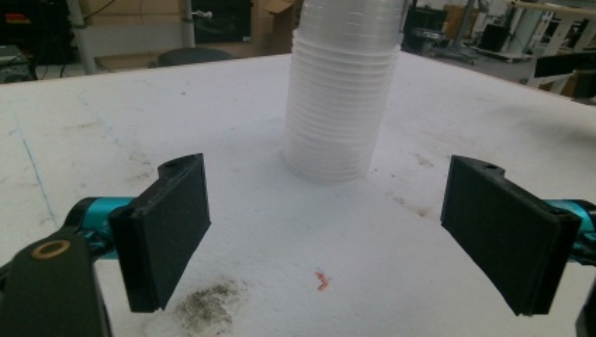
Is the small red scrap seen at (x=322, y=280) nearer the camera than pixel (x=380, y=230) is? Reply YES or NO.
Answer: YES.
Please compare pixel (x=510, y=48) and pixel (x=301, y=56) and say which is nearer to the camera.
Answer: Pixel (x=301, y=56).
Please tell me the depth of pixel (x=489, y=58) as seen from the camera. I need it in centimeters. Roughly is fine.
Answer: 389cm.
What's the depth to pixel (x=370, y=284)? I need it in centimeters. Roughly is fine.
Answer: 15cm.
Is it the case that pixel (x=388, y=132) is closer to the camera than pixel (x=176, y=319)? Reply YES or NO.
Answer: NO.
How far does pixel (x=388, y=132) sit from the small red scrap seen at (x=322, y=280)? I need it in centimeters. Roughly is fine.
Answer: 20cm.
